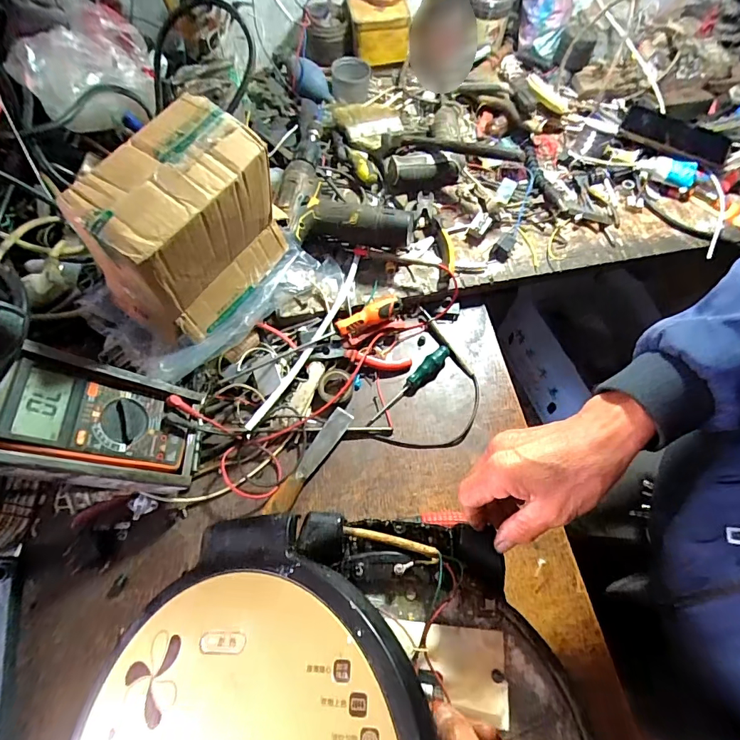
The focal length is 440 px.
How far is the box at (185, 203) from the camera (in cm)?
46.7
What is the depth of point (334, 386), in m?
0.522
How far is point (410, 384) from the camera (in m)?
0.535
